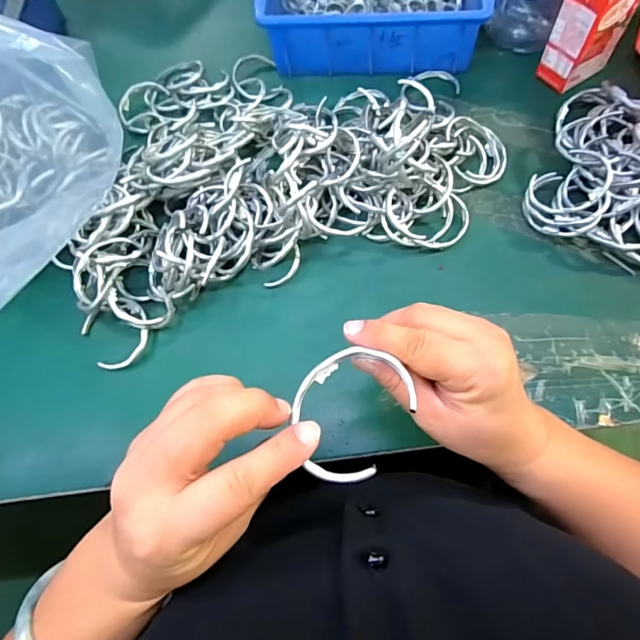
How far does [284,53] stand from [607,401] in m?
0.461

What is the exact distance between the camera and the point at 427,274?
37.0 centimetres

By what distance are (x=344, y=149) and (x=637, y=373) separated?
0.318m

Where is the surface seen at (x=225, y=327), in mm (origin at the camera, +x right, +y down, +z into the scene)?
(-83, 5, 377)

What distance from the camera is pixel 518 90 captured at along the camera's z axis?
0.429 metres

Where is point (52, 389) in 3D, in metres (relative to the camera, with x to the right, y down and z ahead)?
(-0.225, 0.057, 0.373)

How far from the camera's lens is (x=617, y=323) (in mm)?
335

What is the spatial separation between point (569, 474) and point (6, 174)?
1.660ft

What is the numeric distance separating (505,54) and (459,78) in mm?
65

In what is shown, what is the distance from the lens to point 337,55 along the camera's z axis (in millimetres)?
439

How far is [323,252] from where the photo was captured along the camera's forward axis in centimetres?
38.7

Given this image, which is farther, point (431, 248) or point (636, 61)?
point (636, 61)

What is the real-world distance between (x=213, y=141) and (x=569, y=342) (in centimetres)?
37.4

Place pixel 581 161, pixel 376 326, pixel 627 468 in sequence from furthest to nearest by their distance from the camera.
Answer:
pixel 581 161, pixel 627 468, pixel 376 326

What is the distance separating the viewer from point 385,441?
0.328m

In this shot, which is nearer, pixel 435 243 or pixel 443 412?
pixel 443 412

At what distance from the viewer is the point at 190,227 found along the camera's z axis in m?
0.376

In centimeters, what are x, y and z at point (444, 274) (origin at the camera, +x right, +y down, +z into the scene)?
(11.3, -4.3, 36.9)

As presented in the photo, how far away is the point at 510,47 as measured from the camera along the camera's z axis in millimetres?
446

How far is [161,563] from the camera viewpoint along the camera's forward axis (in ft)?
0.573

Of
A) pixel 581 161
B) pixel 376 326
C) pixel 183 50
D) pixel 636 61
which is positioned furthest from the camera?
pixel 183 50

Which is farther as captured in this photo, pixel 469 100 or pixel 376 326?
pixel 469 100

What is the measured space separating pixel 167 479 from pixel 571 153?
41.3 cm
